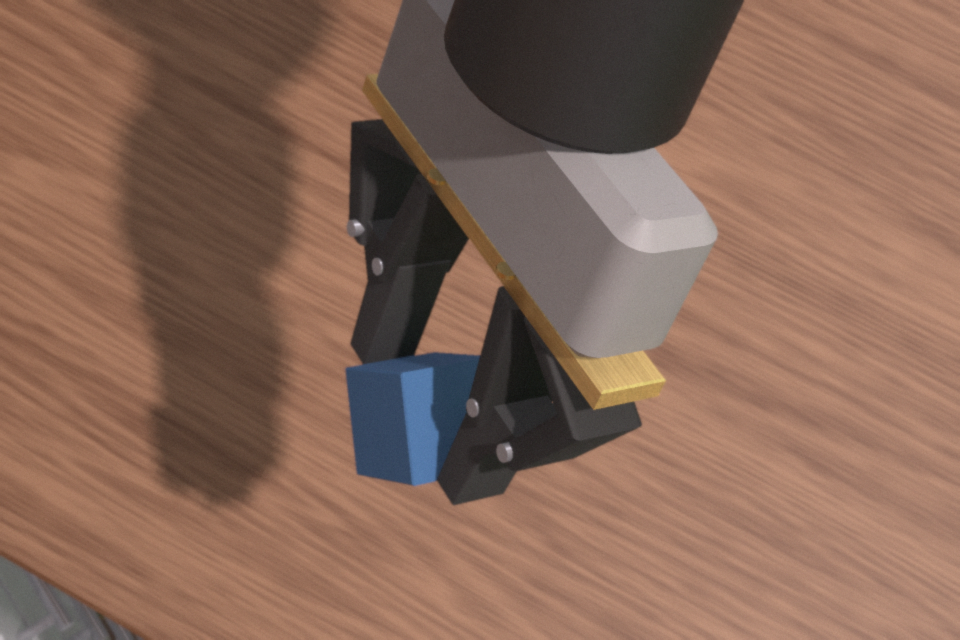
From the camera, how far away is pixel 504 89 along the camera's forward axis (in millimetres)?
359

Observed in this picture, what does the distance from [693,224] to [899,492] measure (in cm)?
36.1

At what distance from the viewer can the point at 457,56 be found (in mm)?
368

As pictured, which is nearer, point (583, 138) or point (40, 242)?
point (583, 138)

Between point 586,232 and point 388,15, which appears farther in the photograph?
point 388,15

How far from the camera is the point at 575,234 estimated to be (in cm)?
36.7

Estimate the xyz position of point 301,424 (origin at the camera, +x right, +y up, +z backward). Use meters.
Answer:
(-0.072, -0.042, -0.696)

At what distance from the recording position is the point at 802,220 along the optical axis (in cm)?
71.9

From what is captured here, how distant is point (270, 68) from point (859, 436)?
11.47 inches

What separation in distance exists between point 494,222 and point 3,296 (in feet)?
1.24

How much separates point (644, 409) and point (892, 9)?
209mm

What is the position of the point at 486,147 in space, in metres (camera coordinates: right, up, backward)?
(0.001, 0.039, -0.390)

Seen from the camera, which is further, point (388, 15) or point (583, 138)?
point (388, 15)

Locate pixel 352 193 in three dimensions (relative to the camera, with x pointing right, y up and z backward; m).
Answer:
(-0.033, 0.033, -0.450)

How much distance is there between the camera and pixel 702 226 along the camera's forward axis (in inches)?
14.30

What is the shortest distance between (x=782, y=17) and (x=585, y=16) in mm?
420

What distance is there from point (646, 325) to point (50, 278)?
400mm

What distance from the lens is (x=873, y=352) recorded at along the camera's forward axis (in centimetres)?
70.4

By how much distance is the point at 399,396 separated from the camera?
0.44 m

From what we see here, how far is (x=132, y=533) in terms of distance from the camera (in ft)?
2.25

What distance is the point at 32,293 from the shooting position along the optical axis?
710 millimetres
